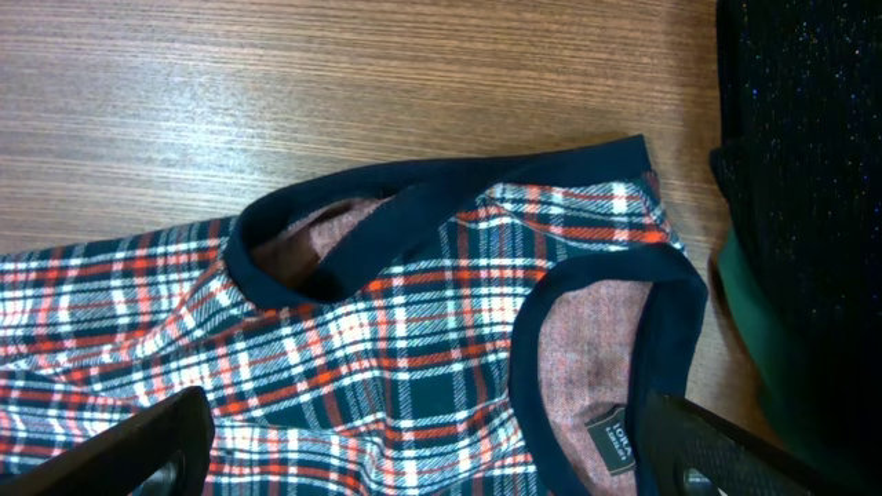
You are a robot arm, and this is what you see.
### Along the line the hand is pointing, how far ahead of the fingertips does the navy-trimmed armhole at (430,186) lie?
Still 12.8 centimeters.

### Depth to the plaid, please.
I'd say 22.6 centimeters.

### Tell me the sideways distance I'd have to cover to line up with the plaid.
Around 4.1 centimeters to the left.

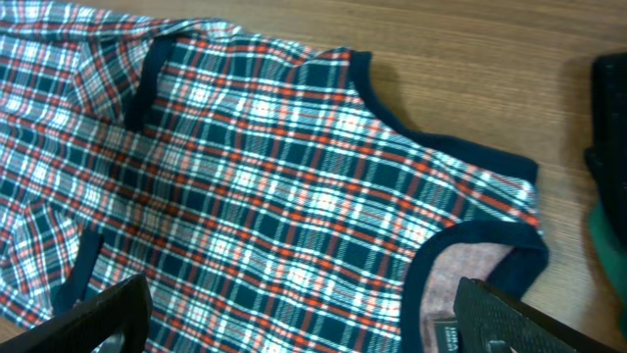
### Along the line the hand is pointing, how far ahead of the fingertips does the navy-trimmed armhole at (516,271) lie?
Still 12.0 centimeters.

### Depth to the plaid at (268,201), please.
I'd say 30.9 centimeters.

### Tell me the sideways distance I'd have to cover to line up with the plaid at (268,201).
Around 4.2 centimeters to the left.

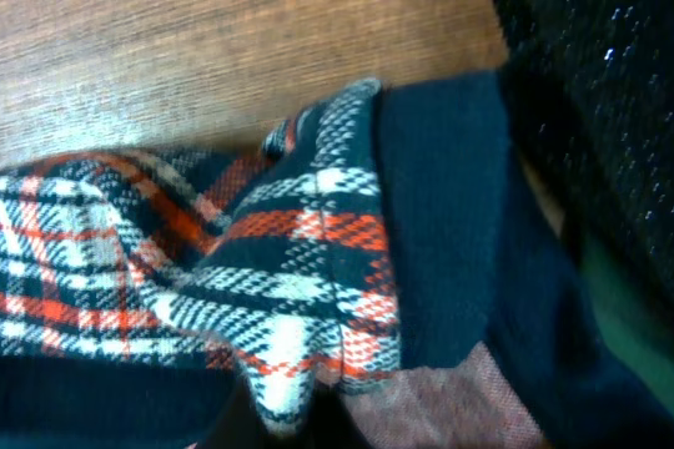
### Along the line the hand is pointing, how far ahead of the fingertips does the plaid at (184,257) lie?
Still 1.5 centimeters.

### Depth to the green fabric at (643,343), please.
I'd say 9.2 centimeters.

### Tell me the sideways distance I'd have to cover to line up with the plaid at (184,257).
Around 2.6 centimeters to the left.

